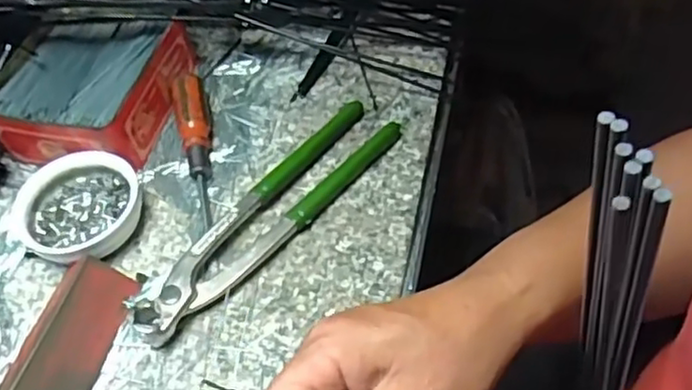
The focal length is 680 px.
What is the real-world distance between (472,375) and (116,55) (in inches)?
13.11

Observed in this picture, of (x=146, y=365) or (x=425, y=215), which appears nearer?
(x=146, y=365)

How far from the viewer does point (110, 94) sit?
44.5cm

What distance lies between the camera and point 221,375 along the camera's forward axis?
0.355 m

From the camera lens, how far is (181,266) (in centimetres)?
38.1

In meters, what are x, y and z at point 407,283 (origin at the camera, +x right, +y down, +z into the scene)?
(0.035, 0.050, 0.382)

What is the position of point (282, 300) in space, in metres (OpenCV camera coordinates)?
(-0.035, 0.059, 0.378)

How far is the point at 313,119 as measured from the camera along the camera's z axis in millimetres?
464

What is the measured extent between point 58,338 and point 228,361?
90 millimetres

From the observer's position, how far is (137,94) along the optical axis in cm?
43.6

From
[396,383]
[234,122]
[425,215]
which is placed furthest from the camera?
[234,122]

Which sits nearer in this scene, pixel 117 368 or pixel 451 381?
pixel 451 381

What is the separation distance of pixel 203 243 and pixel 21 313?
0.113 meters

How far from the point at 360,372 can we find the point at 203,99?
0.256m

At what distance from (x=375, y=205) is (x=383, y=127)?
6.6 cm

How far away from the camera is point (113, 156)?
16.54 inches

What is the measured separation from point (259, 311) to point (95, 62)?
0.221m

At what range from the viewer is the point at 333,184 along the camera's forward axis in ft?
1.373

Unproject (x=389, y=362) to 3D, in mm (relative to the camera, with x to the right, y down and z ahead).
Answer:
(17, 66, 268)

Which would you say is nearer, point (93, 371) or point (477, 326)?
point (477, 326)

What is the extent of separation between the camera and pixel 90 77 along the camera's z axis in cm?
45.8

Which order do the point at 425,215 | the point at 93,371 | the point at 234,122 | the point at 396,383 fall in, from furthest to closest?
the point at 234,122
the point at 425,215
the point at 93,371
the point at 396,383

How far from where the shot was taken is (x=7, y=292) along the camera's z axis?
40.0 cm
